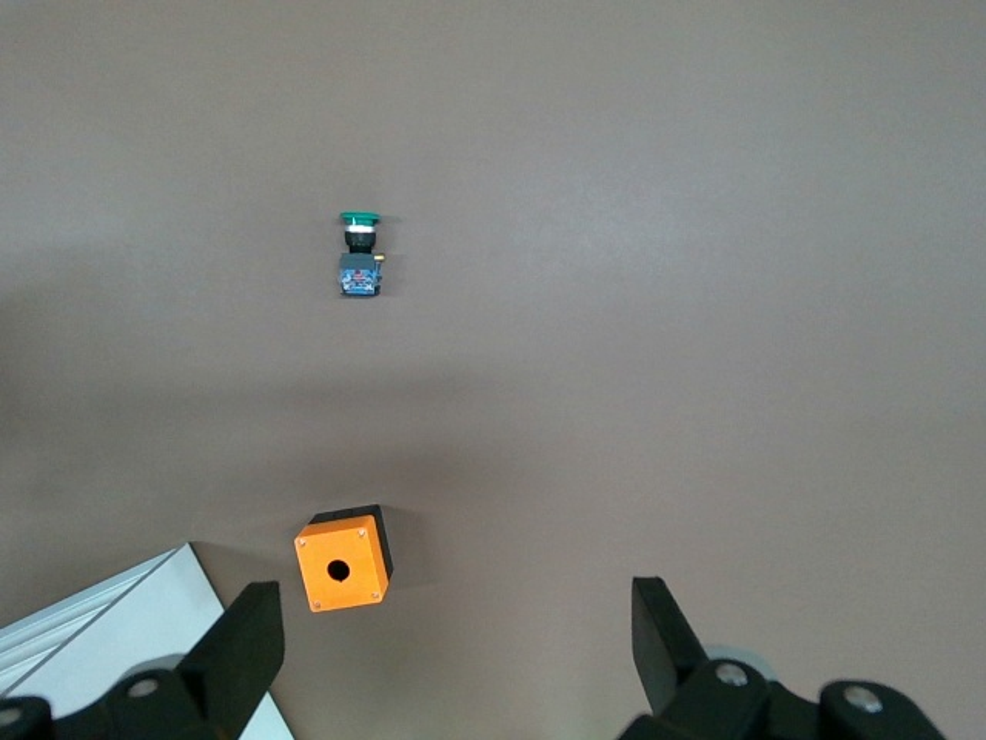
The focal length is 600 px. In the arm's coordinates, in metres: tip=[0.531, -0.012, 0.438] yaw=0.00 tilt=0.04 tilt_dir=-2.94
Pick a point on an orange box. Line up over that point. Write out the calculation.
Orange box: at (344, 554)
Spot straight below the gripper: (501, 376)
Error right in the image ~ -0.151 m
Error up in the image ~ -0.164 m
Image right, in the arm's axes = (cos(yaw), sin(yaw)) = (cos(0.00), sin(0.00)) = (1.000, 0.000)
Image up, in the arm's axes = (-sin(yaw), cos(yaw)) = (0.000, 1.000)
Move = error right * image right + error up * image up = -0.151 * (1.000, 0.000) + (-0.164) * (0.000, 1.000) = (-0.151, -0.164) m
Goal = tip + move = (0.531, -0.012) + (-0.151, -0.164) = (0.380, -0.176) m
Length of the move = sqrt((-0.151)**2 + (-0.164)**2) = 0.223 m
Lined up before moving (within 0.02 m)? 0.223 >= 0.02, so no
